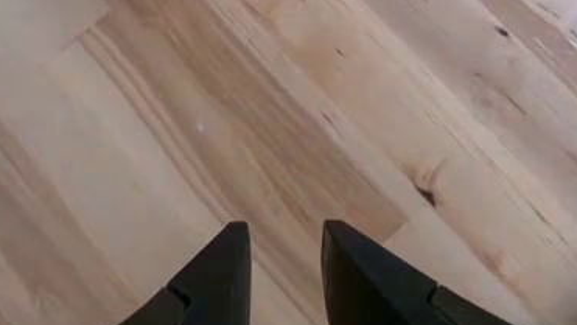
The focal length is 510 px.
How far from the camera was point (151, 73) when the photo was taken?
9.35 inches

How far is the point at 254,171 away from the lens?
235mm

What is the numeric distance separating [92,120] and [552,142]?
218mm

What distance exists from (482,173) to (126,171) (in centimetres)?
16.6

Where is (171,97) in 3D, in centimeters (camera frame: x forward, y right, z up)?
(23.7, -5.6, 3.1)

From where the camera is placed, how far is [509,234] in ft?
0.793

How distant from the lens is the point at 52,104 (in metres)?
0.231

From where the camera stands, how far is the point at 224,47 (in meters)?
0.242

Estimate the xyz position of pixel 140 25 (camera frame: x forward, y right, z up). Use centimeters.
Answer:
(24.0, -7.2, 6.7)

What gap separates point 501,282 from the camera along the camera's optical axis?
238 mm

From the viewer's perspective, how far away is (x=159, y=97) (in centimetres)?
23.6

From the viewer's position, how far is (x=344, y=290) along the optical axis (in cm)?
9.0

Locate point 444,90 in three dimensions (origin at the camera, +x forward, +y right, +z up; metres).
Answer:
(0.249, 0.074, 0.034)

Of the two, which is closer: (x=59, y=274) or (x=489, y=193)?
(x=59, y=274)

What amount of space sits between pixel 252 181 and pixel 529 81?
142 mm

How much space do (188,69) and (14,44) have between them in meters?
0.086

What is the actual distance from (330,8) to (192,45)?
0.230 feet

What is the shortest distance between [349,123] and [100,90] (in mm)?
119

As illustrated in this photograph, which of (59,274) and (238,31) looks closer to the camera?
(59,274)

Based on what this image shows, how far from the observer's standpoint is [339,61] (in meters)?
0.246
